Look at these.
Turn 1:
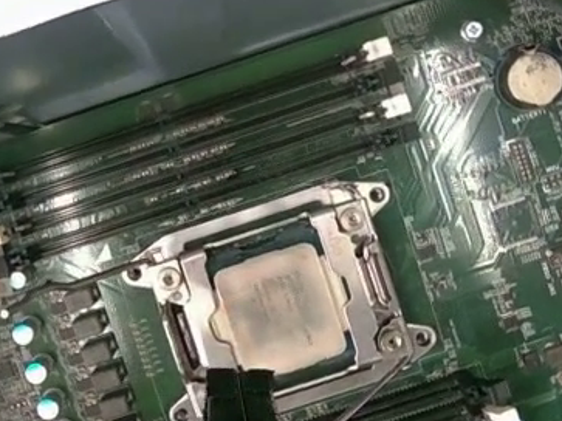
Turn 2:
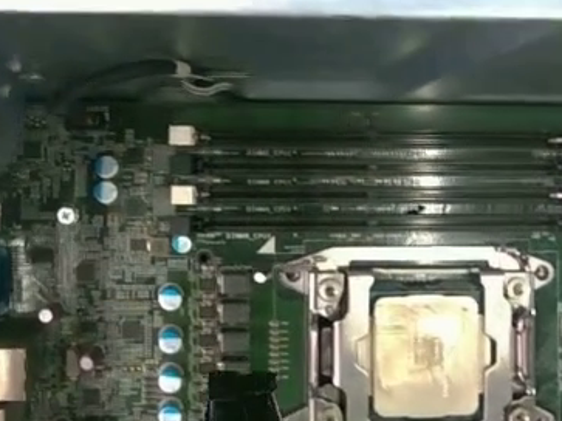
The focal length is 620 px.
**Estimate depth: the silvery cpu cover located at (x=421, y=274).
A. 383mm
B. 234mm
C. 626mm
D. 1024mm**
B

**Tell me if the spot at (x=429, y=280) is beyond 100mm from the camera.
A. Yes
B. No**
A

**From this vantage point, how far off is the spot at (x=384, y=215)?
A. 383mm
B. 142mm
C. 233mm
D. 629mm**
C

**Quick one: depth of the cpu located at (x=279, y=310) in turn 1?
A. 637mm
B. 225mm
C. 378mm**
B

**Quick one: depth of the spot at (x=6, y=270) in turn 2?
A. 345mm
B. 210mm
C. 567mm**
B

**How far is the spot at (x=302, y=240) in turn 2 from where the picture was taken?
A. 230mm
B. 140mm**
A

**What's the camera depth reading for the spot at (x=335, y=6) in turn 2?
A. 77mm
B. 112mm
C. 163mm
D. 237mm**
A

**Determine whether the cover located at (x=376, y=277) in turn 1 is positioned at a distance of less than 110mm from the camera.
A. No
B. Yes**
A

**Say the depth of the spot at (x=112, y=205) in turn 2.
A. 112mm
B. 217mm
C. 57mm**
B

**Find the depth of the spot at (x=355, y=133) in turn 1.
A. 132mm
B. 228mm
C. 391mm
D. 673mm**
B

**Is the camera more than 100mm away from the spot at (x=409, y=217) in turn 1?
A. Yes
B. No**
A

